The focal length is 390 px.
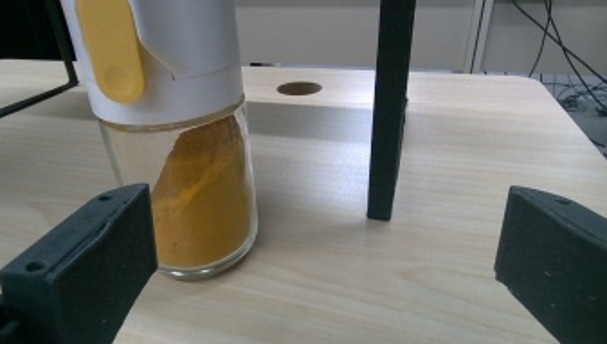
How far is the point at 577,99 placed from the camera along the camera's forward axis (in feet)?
5.014

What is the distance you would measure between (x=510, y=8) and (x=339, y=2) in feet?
1.855

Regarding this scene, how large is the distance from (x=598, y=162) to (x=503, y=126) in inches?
3.56

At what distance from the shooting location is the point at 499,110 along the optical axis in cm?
43.8

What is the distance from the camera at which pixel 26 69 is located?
2.163 ft

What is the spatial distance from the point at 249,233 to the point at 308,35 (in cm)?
140.1

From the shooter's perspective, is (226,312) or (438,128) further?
(438,128)

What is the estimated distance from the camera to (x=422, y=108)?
45.1 cm

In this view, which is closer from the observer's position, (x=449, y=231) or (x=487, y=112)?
(x=449, y=231)

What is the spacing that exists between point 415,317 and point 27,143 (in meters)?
0.404

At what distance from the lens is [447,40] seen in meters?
1.396

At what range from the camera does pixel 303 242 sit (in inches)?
9.85

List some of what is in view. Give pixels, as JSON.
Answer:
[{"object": "spice jar", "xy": [177, 119]}]

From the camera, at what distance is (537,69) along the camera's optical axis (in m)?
1.377

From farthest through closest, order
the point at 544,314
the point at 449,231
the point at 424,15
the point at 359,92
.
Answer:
the point at 424,15
the point at 359,92
the point at 449,231
the point at 544,314

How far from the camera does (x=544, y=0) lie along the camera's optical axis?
127.6 centimetres

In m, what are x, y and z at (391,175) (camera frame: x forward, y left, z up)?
(0.248, -0.055, -0.002)

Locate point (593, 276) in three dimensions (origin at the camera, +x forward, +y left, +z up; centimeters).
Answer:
(7.4, -5.3, -1.9)
